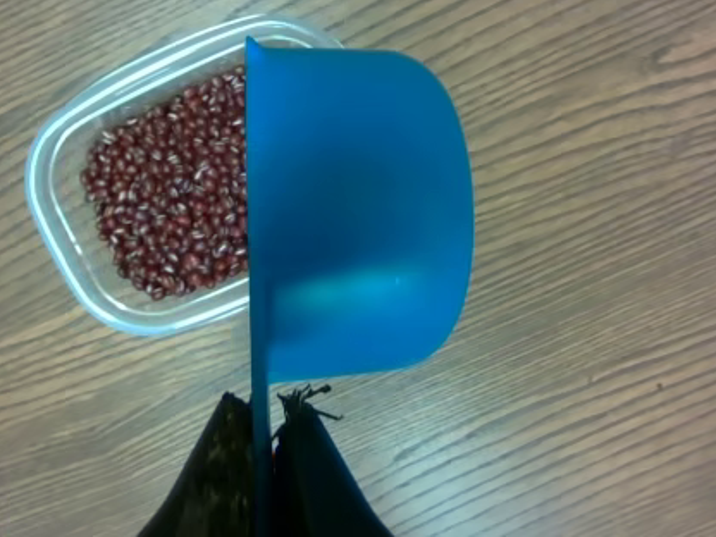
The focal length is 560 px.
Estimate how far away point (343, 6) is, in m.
0.305
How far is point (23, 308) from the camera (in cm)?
33.4
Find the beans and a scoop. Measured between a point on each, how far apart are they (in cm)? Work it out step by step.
Beans: pixel (166, 176), depth ≈ 27.5 cm
Scoop: pixel (364, 228), depth ≈ 10.5 cm
Difference across the image ≈ 7.6 cm
Depth difference = 27.5 − 10.5 = 17.0 cm
Total distance = √(difference across the image² + depth difference²) = √(7.6² + 17.0²) = 18.6 cm
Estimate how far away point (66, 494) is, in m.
0.354
